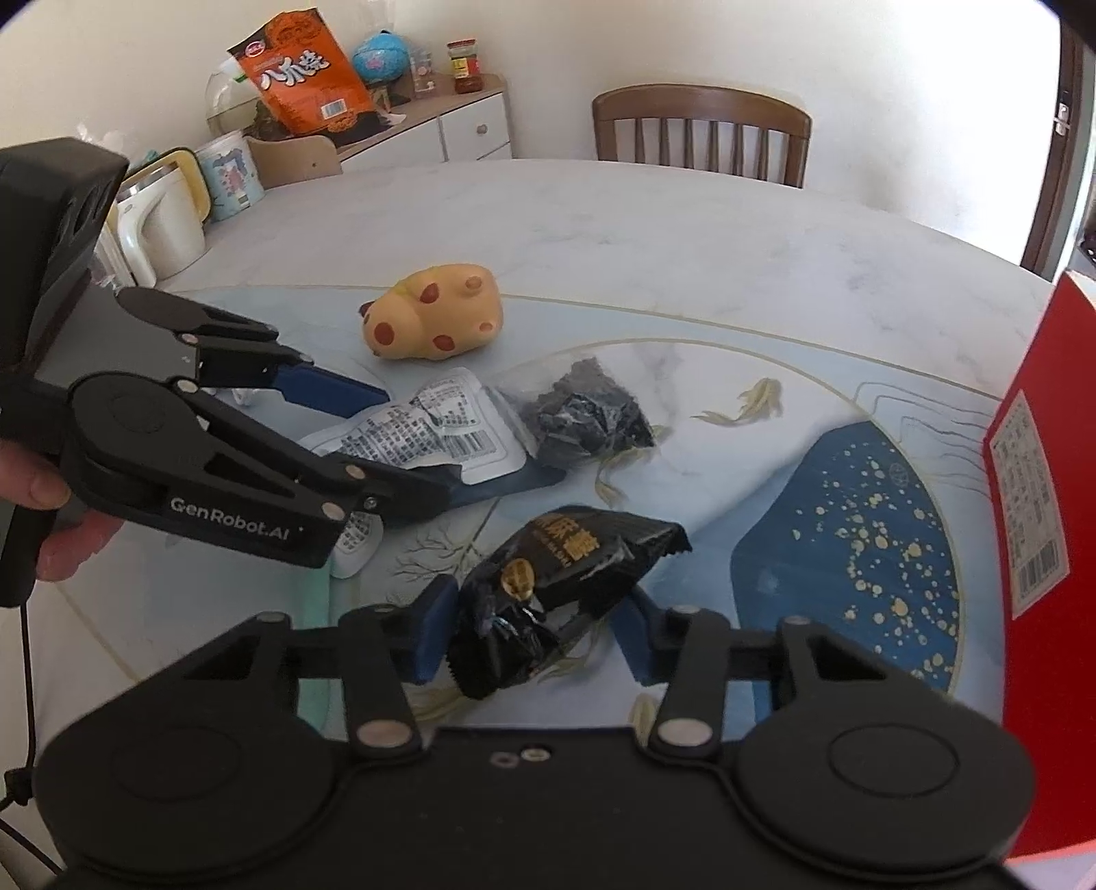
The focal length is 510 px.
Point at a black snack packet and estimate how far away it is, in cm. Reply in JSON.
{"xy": [562, 582], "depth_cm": 12.2}
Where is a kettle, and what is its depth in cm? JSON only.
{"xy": [165, 220], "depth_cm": 42.1}
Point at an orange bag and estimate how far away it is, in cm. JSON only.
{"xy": [309, 76], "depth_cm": 53.3}
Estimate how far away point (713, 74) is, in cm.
77.9
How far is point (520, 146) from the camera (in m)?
1.065
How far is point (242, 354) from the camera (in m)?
0.179
